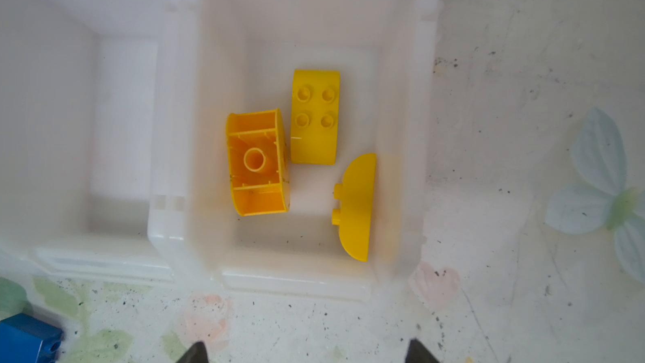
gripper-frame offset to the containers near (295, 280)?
Left by 0.009 m, down by 0.032 m and forward by 0.068 m
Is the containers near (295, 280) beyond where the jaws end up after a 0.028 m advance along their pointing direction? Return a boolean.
True
